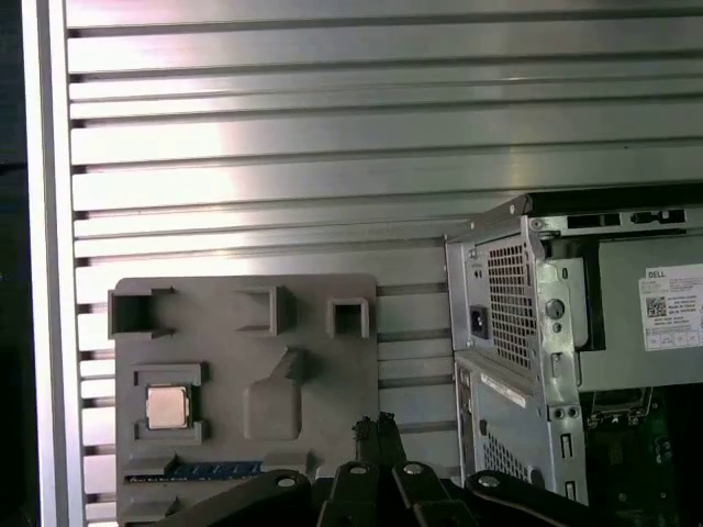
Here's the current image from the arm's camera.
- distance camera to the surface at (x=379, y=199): 0.38 metres
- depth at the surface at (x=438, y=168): 0.38 metres
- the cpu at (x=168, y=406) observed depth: 0.35 metres
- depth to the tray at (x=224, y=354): 0.36 metres
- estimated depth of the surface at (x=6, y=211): 1.21 metres
